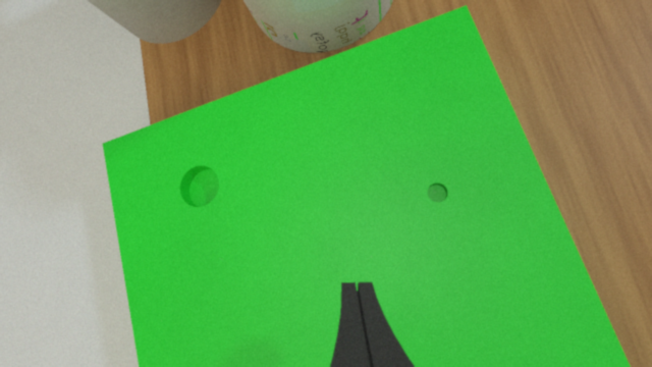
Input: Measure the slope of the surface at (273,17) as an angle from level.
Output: About 90°.
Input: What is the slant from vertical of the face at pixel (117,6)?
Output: About 3°.
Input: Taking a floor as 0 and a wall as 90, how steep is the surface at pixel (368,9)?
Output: About 90°.
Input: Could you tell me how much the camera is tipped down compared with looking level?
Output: About 75°.
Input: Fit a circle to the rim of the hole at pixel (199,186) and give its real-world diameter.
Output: About 1.7 cm.
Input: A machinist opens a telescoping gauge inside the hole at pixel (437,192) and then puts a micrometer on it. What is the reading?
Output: About 0.7 cm.
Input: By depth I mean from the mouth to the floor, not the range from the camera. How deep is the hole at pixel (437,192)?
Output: About 0.5 cm.
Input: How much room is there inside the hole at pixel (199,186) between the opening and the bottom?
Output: About 0.7 cm.
